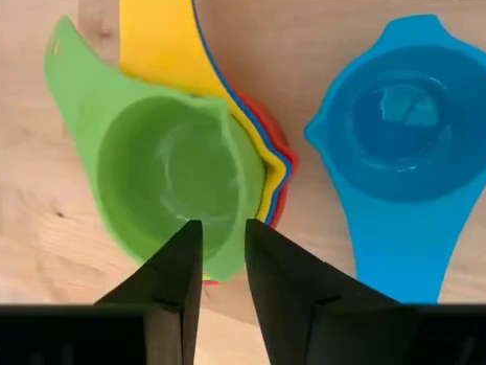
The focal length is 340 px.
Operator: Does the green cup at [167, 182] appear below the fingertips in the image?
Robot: no
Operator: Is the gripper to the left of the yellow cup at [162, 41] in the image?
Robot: no
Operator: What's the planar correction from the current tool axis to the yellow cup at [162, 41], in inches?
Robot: 0.9 in to the left, 2.4 in up
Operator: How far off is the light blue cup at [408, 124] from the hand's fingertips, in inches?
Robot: 4.0 in
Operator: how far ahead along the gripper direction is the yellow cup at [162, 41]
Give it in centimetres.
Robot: 4.6 cm
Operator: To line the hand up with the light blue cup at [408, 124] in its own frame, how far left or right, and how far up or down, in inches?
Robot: 3.2 in to the right, 1.1 in up
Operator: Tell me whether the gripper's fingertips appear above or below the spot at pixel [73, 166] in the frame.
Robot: below
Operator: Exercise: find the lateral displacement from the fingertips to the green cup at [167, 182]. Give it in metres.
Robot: 0.024 m to the left
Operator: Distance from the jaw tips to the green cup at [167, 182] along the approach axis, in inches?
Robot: 2.4 in
